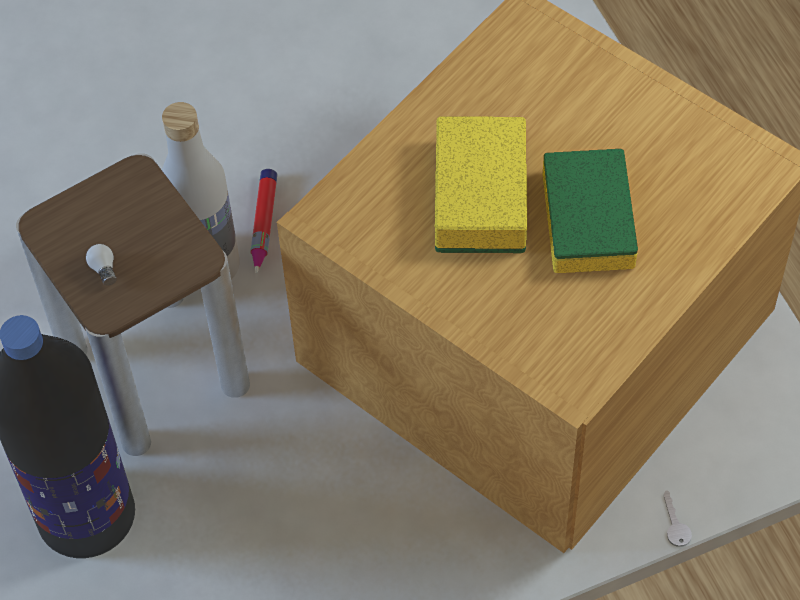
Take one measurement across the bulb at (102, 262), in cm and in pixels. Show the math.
Actual size ~ 3.5 cm
Endpoints: (94, 246), (112, 283)
Size in the image = sqrt((112 - 94)**2 + (283 - 246)**2) = 41 px
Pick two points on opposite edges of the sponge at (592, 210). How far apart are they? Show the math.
Actual size ~ 6.9 cm
Endpoints: (547, 215), (631, 206)
Size in the image = sqrt((631 - 547)**2 + (215 - 206)**2) = 84 px
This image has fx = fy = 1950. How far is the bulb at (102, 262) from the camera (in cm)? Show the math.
Depth = focal length * actual size / size in the image = 1950 * 3.5 / 41 = 166.5 cm
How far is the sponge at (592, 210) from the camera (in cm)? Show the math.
Depth = focal length * actual size / size in the image = 1950 * 6.9 / 84 = 160.2 cm
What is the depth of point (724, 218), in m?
1.612
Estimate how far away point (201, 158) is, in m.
1.718
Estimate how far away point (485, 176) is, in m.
1.596
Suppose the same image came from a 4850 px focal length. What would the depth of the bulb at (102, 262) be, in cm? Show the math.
Depth = focal length * actual size / size in the image = 4850 * 3.5 / 41 = 414.0 cm
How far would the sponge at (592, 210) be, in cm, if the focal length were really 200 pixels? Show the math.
Depth = focal length * actual size / size in the image = 200 * 6.9 / 84 = 16.4 cm
